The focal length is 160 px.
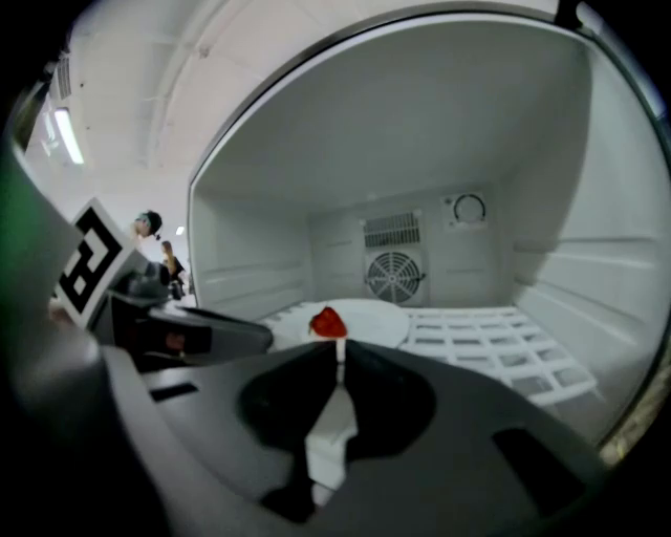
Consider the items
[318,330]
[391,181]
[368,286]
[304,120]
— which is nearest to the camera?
[304,120]

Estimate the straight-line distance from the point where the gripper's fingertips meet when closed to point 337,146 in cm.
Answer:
15.5

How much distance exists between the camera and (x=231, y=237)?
0.187 metres

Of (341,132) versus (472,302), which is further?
(472,302)

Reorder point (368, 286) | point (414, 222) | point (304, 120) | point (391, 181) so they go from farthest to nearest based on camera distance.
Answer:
point (368, 286) → point (414, 222) → point (391, 181) → point (304, 120)

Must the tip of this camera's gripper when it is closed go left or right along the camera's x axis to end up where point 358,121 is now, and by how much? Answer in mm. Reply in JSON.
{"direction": "right", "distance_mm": 21}

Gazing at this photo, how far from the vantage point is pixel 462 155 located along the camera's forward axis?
0.378 feet

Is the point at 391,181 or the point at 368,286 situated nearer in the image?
the point at 391,181

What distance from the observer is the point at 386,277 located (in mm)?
237

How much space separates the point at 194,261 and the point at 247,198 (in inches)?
4.21

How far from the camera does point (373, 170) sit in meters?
0.158

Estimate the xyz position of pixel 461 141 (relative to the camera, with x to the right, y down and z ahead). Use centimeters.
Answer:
(10.7, -10.8, 9.5)

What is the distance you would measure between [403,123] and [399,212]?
0.147 metres

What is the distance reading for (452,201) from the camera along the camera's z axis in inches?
7.35

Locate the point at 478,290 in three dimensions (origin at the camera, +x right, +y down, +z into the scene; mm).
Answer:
(200, 36, 181)

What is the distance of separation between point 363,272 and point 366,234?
64mm

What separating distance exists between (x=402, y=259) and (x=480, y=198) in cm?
14.5

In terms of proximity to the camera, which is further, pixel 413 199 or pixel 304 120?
pixel 413 199

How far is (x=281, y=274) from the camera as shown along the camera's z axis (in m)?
0.262

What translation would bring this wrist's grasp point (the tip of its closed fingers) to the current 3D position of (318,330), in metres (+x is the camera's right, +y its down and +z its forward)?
(-0.015, 0.017, 0.052)

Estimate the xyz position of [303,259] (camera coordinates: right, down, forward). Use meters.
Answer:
(-0.070, -0.010, 0.308)

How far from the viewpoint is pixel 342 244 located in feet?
0.921

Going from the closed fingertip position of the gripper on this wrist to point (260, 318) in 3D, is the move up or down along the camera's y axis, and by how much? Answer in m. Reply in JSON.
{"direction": "down", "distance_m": 0.030}

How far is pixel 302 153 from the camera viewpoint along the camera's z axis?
4.83 inches

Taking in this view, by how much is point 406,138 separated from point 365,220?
0.503ft

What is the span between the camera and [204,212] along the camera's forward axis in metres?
0.156

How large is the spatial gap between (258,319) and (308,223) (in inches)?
7.88
